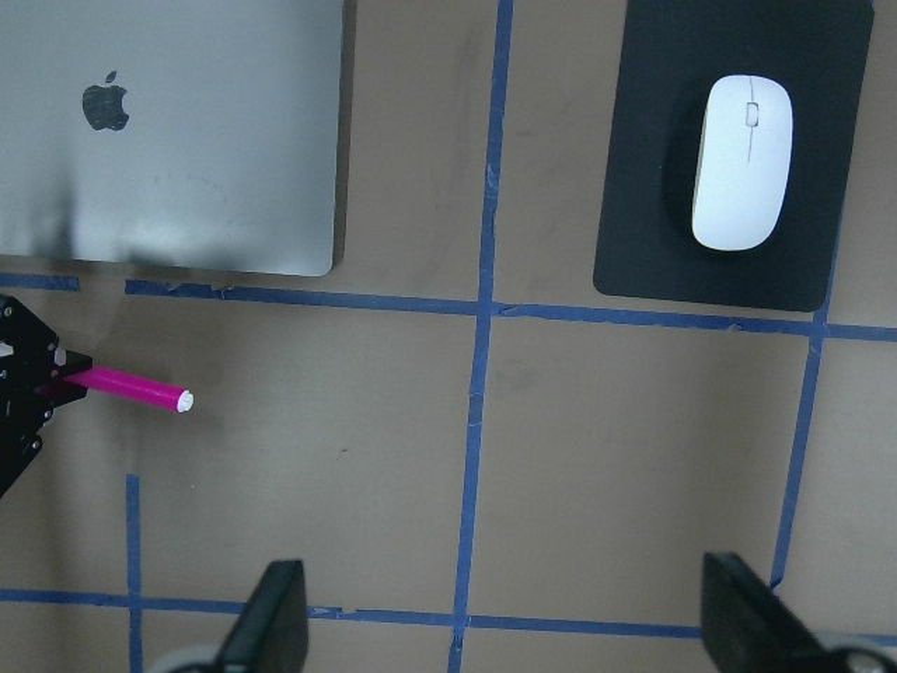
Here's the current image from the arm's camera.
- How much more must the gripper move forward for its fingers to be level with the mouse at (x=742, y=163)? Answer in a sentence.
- The remaining forward travel before the fingers are even with the mouse at (x=742, y=163) is 10.9 inches.
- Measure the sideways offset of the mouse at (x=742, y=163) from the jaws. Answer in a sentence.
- Measured sideways from the fingers, the position of the mouse at (x=742, y=163) is 6.9 inches to the right.
